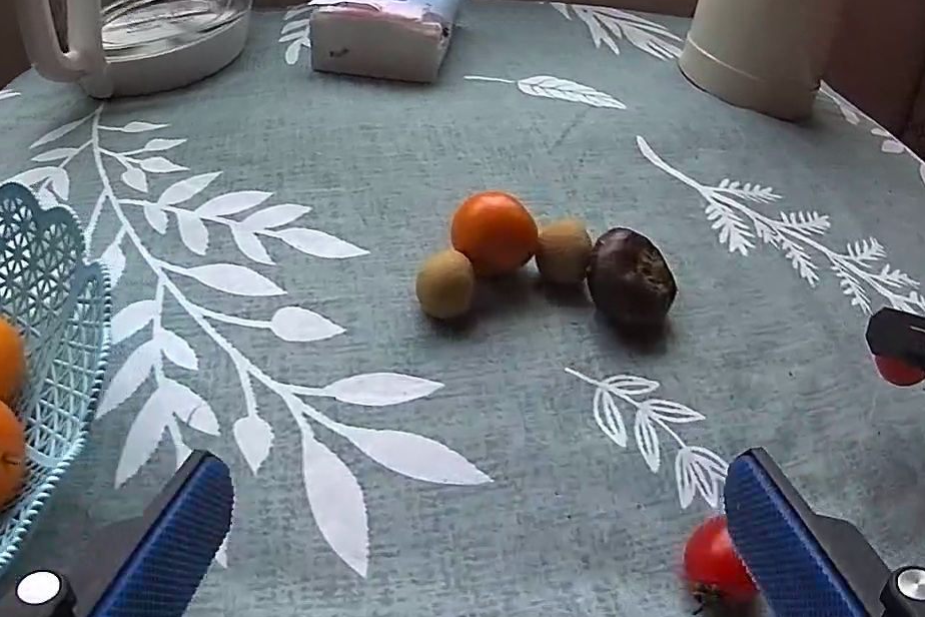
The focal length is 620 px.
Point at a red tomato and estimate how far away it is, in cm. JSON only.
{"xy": [716, 575], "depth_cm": 15.6}
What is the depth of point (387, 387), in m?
0.221
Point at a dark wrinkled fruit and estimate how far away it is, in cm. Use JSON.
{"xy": [632, 281], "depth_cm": 24.0}
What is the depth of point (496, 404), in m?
0.220
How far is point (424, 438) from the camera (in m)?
0.206
